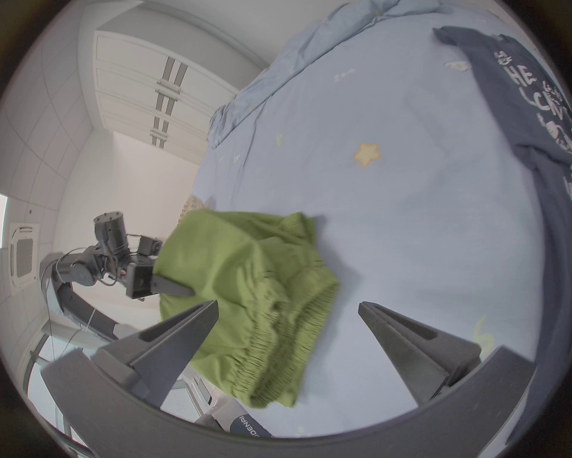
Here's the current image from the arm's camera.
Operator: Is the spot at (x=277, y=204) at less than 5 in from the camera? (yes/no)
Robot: No
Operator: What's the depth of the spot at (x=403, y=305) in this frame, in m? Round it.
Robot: 0.11
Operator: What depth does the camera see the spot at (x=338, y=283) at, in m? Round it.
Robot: 0.16
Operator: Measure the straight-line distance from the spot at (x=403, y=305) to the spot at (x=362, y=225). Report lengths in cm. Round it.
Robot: 9
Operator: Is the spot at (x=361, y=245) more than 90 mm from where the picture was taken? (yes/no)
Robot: Yes
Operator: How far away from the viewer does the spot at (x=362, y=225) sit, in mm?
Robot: 155
